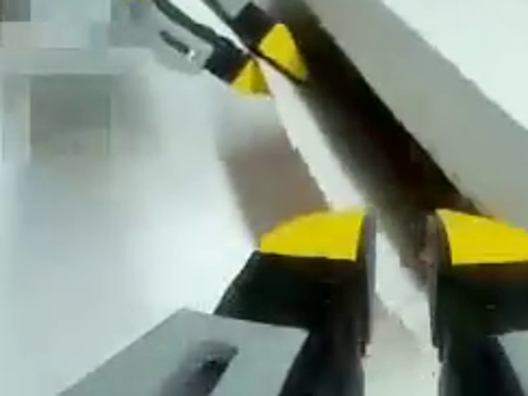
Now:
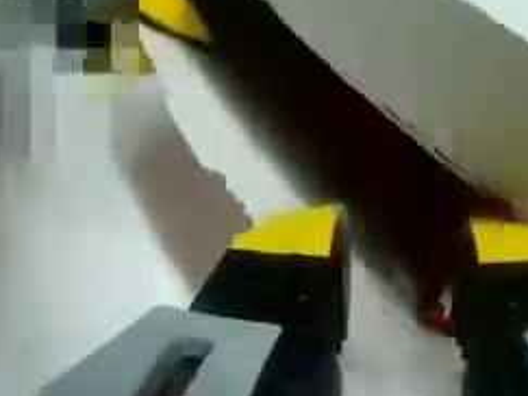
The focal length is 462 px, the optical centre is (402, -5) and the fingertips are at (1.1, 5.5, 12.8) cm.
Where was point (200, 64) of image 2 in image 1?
[305, 97]
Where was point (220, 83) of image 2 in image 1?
[321, 112]
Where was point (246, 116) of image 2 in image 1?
[341, 139]
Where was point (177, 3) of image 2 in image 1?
[287, 47]
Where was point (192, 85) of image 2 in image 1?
[297, 111]
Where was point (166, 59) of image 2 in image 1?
[273, 90]
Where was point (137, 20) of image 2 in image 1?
[253, 54]
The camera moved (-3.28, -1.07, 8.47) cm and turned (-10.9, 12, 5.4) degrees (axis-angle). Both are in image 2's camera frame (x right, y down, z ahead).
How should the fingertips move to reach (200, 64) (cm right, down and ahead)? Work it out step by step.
Same point in image 1: (305, 97)
Lens distortion: noticeable, but triangulation still works here
Corrected for the turn = (305, 97) rotated by (10.9, -12, -5.4) degrees = (208, 25)
Disparity in y = 25 - 64 = -39 px
Pixels from centre = 25 - (-5) = 30 px
Depth = (focal length * move down - pixels from centre * move ahead) / disparity = (462 * (-1.07) - 30 * 8.47) / (-39) = (-494.34 - 254.1) / (-39) = -748.44 / (-39) = 19.2 cm
Right of the camera ≈ -9.0 cm
Down from the camera ≈ 3.1 cm
From the fingertips = (right, down, depth) - fingertips = (-9.0, 3.1, 19.2) - (1.1, 5.5, 12.8) = (-10.1, -2.4, 6.4) cm
Between the fingers? no
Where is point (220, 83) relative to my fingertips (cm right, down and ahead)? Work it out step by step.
Same point in image 1: (321, 112)
Lens distortion: noticeable, but triangulation still works here
Corrected for the turn = (321, 112) rotated by (10.9, -12, -5.4) degrees = (228, 37)
Disparity in y = 37 - 83 = -46 px
Pixels from centre = 37 - (-5) = 42 px
Depth = (focal length * move down - pixels from centre * move ahead) / disparity = (462 * (-1.07) - 42 * 8.47) / (-46) = (-494.34 - 355.74) / (-46) = -850.08 / (-46) = 18.5 cm
Right of the camera ≈ -7.8 cm
Down from the camera ≈ 3.8 cm
From the fingertips = (right, down, depth) - fingertips = (-7.8, 3.8, 18.5) - (1.1, 5.5, 12.8) = (-8.9, -1.7, 5.7) cm
Between the fingers? no
